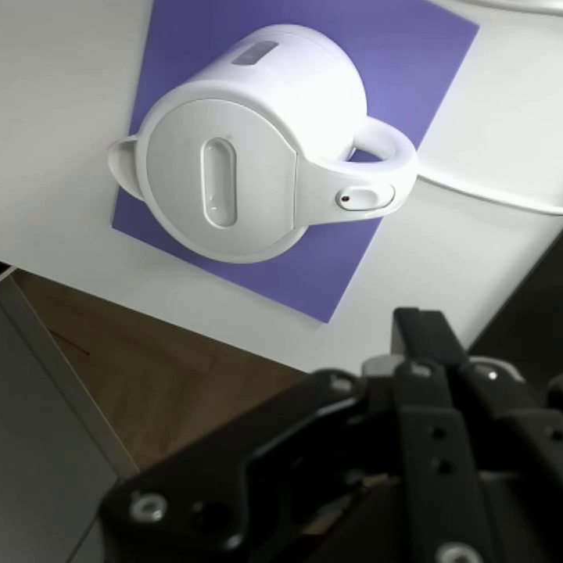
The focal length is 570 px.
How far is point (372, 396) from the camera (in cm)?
12.6
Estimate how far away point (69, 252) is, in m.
0.657
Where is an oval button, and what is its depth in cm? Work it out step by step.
Pixel: (364, 197)
Edge pixels: (336, 199), (392, 196)
Span in pixels = √((392 − 336)² + (199 − 196)²) = 56 px
Physical span ≈ 3.6 cm
Depth = focal length × physical span / span in pixels = 570 × 3.6 / 56 = 36.6 cm
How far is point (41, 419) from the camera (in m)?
1.722
